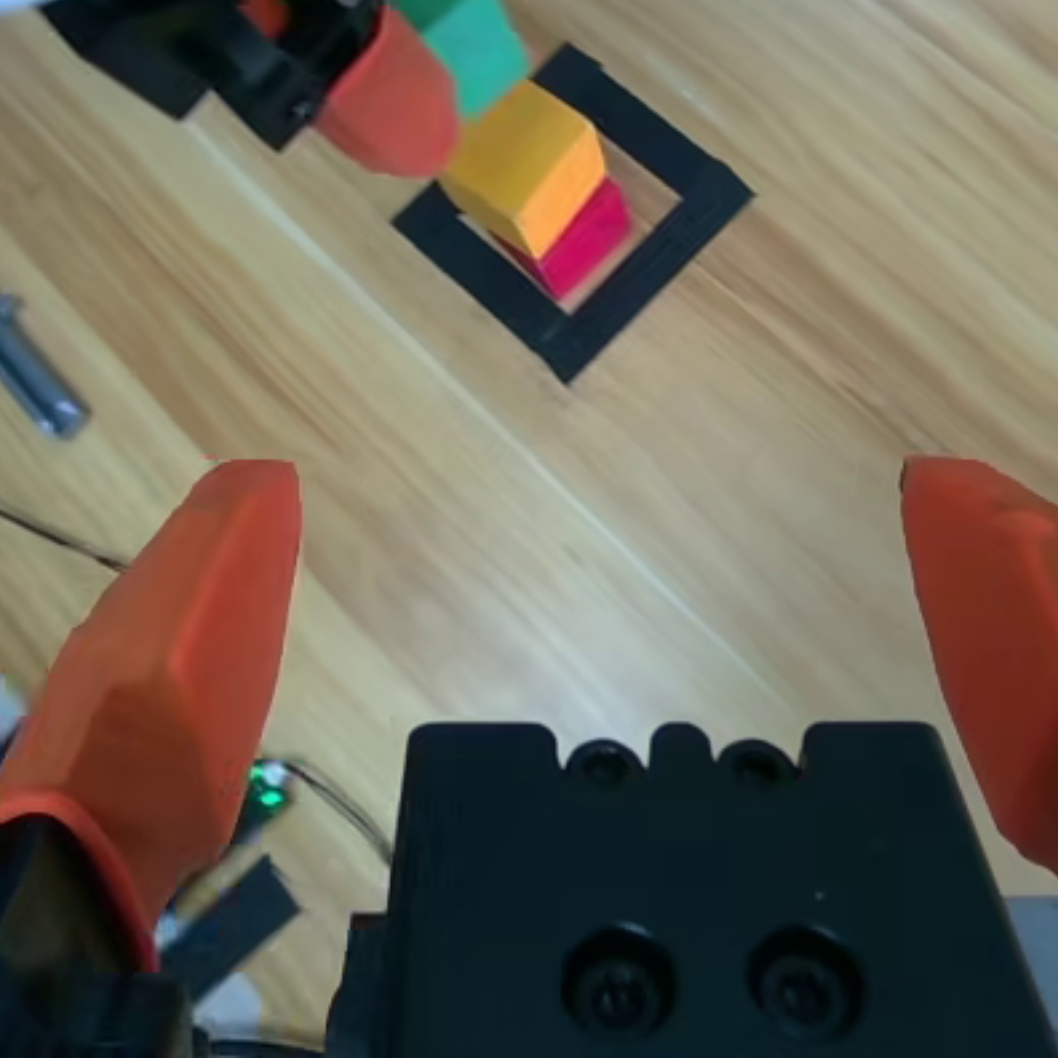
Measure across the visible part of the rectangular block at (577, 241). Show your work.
Physical size ≈ 4.5 cm
Opposite edges: (527, 270), (629, 211)
Size in pixels = √((629 − 527)² + (270 − 211)²) = 118 px
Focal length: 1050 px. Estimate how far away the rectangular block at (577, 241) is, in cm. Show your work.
Depth = focal length × physical size / size in pixels = 1050 × 4.5 / 118 = 40.0 cm
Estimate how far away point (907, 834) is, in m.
0.07
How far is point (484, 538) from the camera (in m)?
0.39
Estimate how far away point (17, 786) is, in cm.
8.7
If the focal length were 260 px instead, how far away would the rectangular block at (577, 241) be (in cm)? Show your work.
Depth = focal length × physical size / size in pixels = 260 × 4.5 / 118 = 9.9 cm
